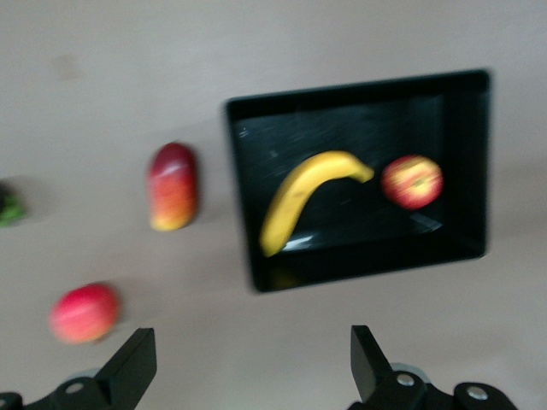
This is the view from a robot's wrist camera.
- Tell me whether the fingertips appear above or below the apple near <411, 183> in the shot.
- below
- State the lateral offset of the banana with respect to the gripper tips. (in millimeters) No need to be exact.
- right by 80 mm
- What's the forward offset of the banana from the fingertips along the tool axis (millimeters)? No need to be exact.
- 300 mm
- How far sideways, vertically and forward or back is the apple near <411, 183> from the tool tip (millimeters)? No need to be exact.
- right by 190 mm / up by 72 mm / forward by 284 mm
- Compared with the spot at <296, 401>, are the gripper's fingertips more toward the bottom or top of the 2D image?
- top
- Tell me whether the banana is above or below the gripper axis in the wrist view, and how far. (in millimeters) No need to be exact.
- up by 95 mm
